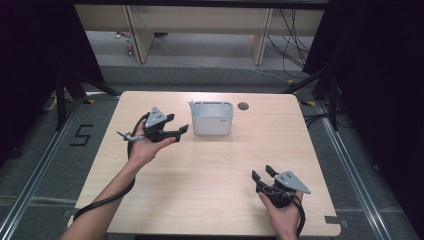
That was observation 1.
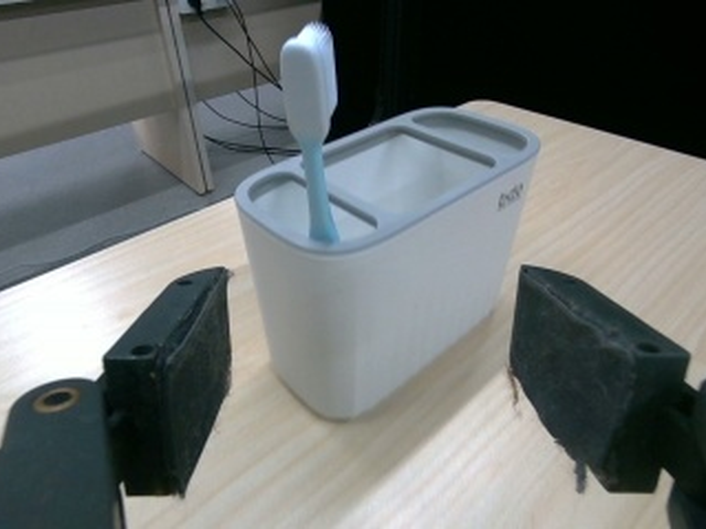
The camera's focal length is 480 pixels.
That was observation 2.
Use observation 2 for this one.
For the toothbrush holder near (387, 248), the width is 5.5 inches.
